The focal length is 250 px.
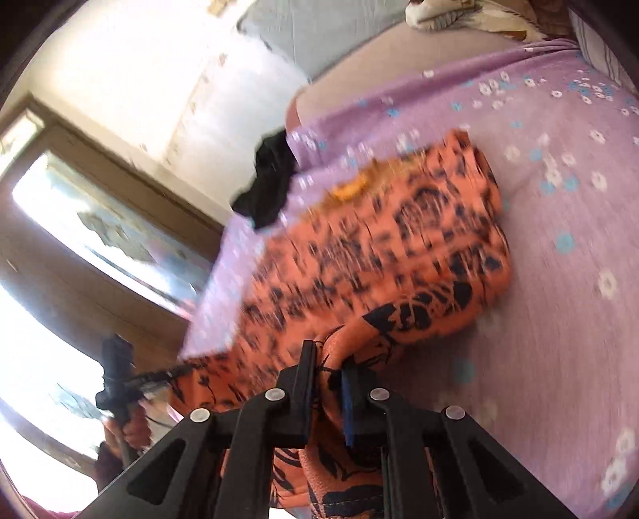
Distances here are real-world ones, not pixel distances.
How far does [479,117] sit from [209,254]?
53.88 inches

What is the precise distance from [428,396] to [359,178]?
1.216ft

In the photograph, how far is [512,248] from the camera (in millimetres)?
174

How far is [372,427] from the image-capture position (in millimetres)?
65

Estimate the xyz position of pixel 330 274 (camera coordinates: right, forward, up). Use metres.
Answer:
(0.008, 0.315, 0.008)

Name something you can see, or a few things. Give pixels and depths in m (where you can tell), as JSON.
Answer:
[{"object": "window", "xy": [100, 232]}, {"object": "garment", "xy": [380, 248], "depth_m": 0.286}]

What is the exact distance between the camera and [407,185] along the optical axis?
289 millimetres

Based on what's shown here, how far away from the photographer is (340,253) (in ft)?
1.063

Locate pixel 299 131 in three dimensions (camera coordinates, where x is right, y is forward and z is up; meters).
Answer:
(-0.065, 0.573, 0.405)

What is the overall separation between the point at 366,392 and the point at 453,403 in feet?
0.403

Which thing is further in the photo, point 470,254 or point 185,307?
point 185,307

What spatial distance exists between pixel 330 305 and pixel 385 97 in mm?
462

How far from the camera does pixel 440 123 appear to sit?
1.109 feet

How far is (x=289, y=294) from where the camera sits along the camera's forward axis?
0.361m

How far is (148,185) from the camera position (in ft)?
3.452

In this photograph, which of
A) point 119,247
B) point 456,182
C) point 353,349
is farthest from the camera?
point 119,247

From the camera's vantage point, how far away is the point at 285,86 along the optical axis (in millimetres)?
681

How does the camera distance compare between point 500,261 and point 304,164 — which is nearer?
point 500,261
